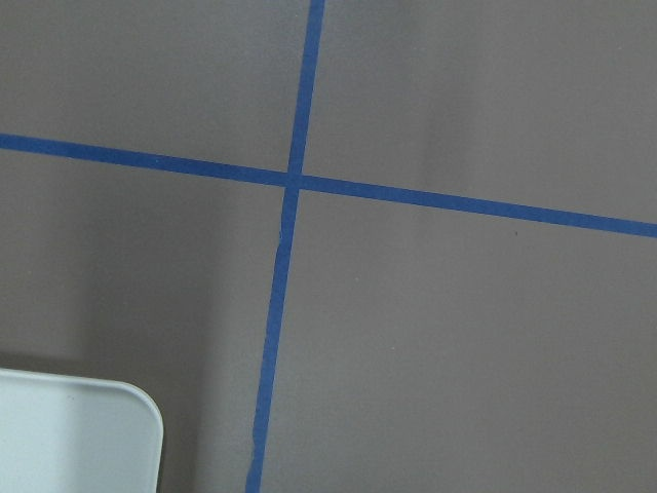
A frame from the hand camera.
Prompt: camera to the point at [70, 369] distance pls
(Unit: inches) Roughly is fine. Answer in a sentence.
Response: Measured from the camera, the point at [70, 369] is 13 in away.

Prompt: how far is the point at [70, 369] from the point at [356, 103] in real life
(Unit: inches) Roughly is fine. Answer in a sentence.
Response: Measured point to point, the point at [356, 103] and the point at [70, 369] are 11 in apart.

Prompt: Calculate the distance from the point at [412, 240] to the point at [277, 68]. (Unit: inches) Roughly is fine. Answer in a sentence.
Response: In the real scene, the point at [412, 240] and the point at [277, 68] are separated by 6 in, point to point.

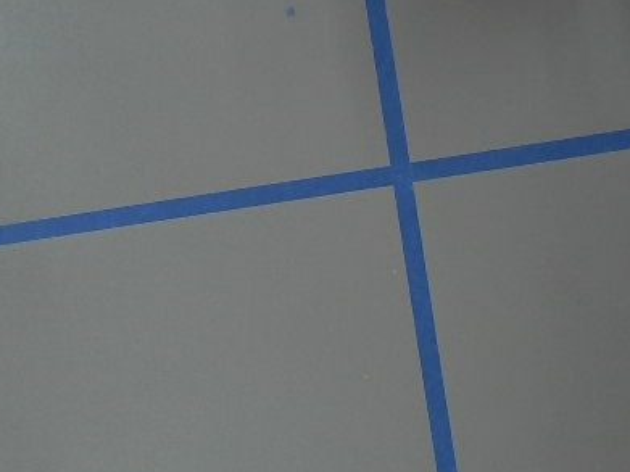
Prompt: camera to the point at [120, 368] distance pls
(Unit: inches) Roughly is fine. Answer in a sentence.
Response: Measured from the camera, the point at [120, 368] is 15 in away.

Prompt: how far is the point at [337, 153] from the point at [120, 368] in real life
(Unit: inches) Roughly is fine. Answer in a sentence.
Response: Measured point to point, the point at [120, 368] and the point at [337, 153] are 6 in apart.

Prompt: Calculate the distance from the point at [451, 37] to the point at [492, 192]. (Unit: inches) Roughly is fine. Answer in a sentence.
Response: In the real scene, the point at [451, 37] and the point at [492, 192] are separated by 3 in, point to point.

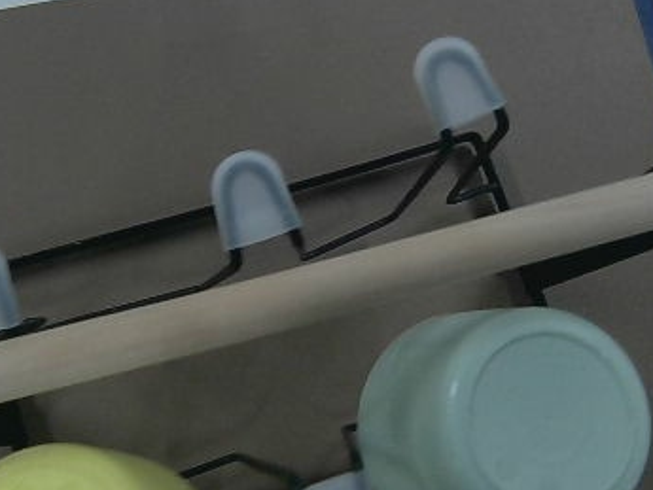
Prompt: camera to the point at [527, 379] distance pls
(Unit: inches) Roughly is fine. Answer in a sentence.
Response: Measured from the camera, the point at [527, 379] is 9 in away.

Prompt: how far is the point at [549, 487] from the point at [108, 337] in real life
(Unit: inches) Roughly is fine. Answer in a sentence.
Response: Measured point to point, the point at [108, 337] and the point at [549, 487] are 5 in apart.

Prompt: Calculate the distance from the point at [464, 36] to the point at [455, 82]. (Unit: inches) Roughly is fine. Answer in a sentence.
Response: In the real scene, the point at [464, 36] and the point at [455, 82] are separated by 7 in, point to point.

